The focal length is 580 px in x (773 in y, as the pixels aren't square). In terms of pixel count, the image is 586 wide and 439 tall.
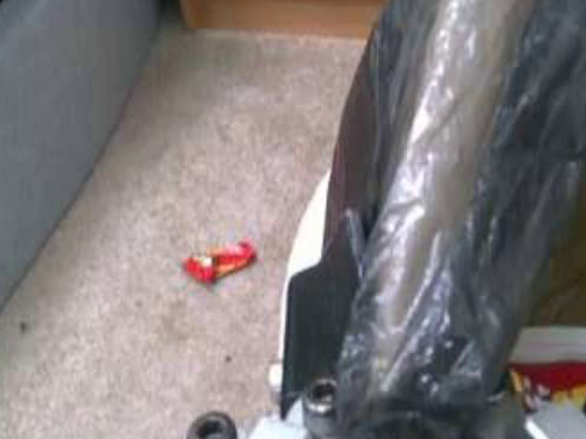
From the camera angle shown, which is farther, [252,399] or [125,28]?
[125,28]

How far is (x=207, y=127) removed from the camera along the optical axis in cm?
84.8

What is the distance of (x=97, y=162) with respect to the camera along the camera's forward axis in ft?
2.728

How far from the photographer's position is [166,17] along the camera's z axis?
40.99 inches

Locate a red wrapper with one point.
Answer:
(220, 261)

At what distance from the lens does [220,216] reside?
2.419 feet

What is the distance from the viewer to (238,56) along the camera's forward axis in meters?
0.942

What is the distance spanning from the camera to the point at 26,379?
63.5 cm

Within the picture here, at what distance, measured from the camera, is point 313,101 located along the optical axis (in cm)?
84.2

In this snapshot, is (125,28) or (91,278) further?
(125,28)

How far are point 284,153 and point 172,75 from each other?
0.830ft

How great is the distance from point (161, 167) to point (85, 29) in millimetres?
165

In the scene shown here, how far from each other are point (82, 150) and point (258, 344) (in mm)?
349

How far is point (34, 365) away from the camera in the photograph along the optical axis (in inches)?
25.38

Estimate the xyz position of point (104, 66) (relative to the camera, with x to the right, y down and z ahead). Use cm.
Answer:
(-25.8, -15.8, 82.5)

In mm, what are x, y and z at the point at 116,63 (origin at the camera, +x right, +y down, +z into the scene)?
(-250, -166, 853)

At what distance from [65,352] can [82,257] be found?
0.112 meters
